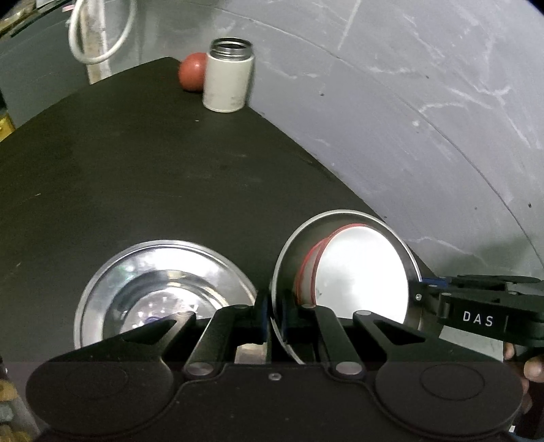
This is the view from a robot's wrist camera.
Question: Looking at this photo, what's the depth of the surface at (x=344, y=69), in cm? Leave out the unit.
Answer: 23.7

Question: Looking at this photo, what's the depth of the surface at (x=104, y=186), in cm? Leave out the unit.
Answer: 24.4

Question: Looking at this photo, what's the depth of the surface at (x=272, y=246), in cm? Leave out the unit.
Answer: 26.0

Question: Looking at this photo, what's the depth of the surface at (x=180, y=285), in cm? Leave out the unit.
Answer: 20.3

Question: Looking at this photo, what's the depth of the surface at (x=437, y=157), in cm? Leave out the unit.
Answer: 22.3

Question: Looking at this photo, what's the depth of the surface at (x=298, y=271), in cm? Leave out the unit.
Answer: 15.4

